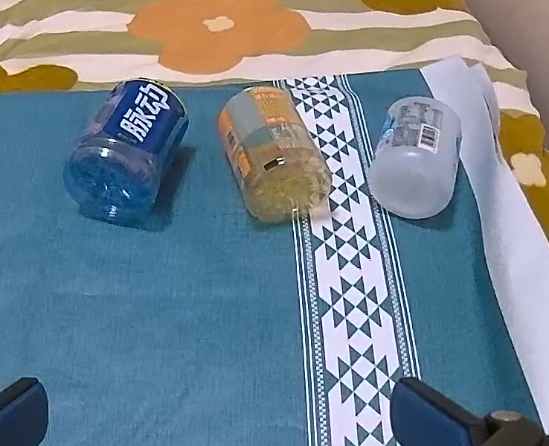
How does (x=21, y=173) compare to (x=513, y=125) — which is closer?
(x=21, y=173)

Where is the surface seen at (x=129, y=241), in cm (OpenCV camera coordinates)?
(-9.7, 1.2, 36.4)

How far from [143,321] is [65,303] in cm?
5.4

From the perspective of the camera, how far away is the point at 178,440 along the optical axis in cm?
28.2

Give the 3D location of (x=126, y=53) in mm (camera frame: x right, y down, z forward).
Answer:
(-226, -266, 815)

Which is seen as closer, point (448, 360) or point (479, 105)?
point (448, 360)

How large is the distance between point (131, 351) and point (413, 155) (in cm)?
21.7

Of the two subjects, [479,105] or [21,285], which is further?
[479,105]

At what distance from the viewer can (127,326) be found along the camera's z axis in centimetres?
32.4

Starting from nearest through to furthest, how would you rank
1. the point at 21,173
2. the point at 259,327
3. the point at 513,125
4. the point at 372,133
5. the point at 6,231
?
the point at 259,327 → the point at 6,231 → the point at 21,173 → the point at 372,133 → the point at 513,125

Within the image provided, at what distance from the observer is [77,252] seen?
35.6 centimetres

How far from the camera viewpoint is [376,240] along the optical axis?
0.380 meters

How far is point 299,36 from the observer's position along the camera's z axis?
861mm

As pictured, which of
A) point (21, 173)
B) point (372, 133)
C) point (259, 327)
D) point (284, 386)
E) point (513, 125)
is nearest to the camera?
point (284, 386)

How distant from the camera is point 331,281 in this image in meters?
0.356

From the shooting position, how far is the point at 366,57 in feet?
2.685

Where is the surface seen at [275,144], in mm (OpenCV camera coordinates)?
(1, -50, 351)

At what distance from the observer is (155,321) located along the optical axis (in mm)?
328

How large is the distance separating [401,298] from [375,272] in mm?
25

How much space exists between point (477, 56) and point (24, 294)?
73.3 centimetres

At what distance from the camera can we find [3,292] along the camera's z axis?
0.331m

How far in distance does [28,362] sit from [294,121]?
0.230 m

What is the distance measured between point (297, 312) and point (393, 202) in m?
0.108
